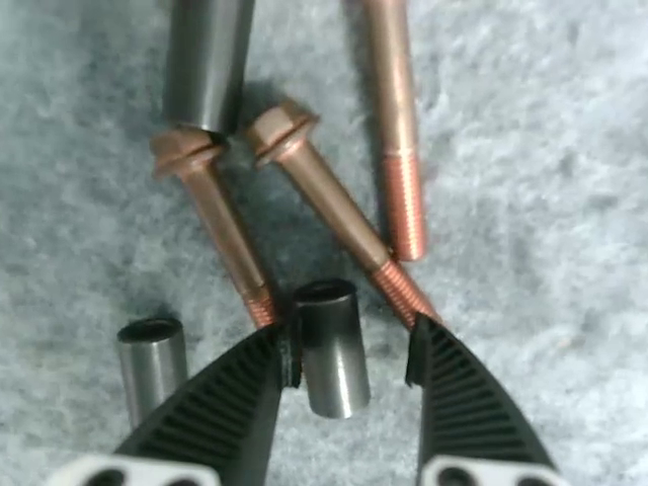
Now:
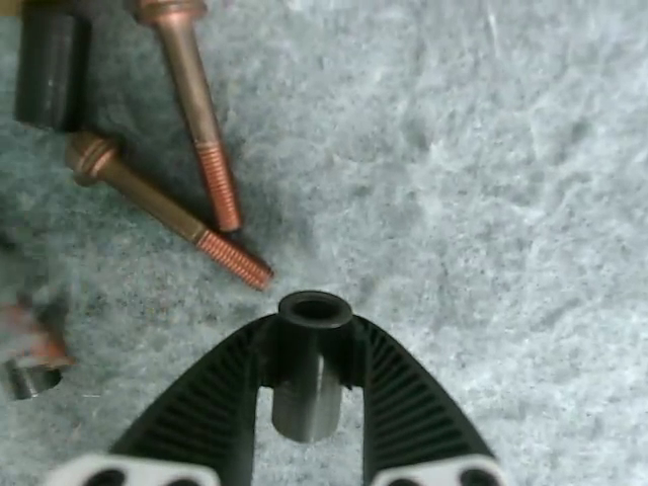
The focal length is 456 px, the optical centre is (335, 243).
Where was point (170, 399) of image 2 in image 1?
on the gripper
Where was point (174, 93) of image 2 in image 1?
[367, 71]
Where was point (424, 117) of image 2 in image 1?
out of view
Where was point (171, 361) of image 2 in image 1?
hidden
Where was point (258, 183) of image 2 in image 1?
[462, 189]
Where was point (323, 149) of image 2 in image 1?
[562, 146]
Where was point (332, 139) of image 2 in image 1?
[574, 133]
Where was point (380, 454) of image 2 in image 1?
on the gripper
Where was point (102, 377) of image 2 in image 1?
hidden
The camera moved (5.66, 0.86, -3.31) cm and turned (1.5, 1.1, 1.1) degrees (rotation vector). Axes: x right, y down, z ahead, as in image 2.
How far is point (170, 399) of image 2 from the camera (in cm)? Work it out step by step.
In image 1: it moves with the camera, so can't triangulate
Estimated depth: about 8.9 cm
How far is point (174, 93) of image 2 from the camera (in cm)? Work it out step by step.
In image 1: (367, 71)
Lens distortion: small
Corrected for the turn = (367, 71) rotated by (-1.5, -1.1, -1.1) degrees = (355, 84)
Parallax in x = 355 - 174 = 181 px
Pixels from centre = 355 - 335 = 20 px
Depth = (focal length * move right - pixels from centre * move ahead) / parallax = (456 * 5.66 - 20 * (-3.31)) / 181 = (2580.96 - (-66.2)) / 181 = 2647.16 / 181 = 14.6 cm
